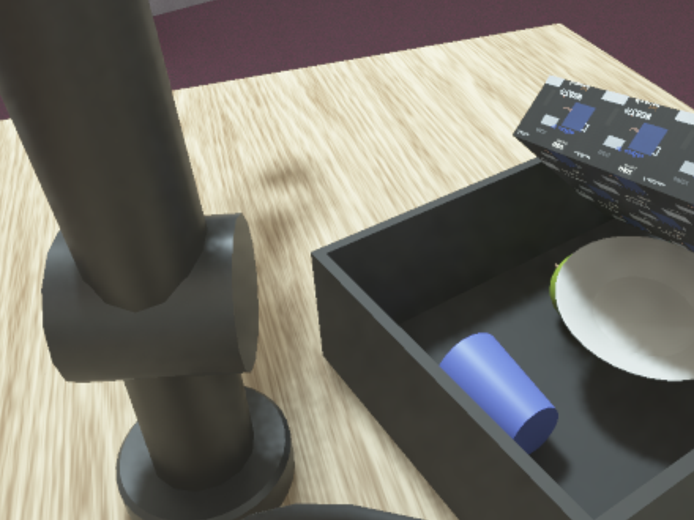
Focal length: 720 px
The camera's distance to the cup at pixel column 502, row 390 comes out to 54 cm.
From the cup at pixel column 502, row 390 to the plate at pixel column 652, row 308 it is 15 cm.
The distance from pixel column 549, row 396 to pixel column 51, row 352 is 39 cm.
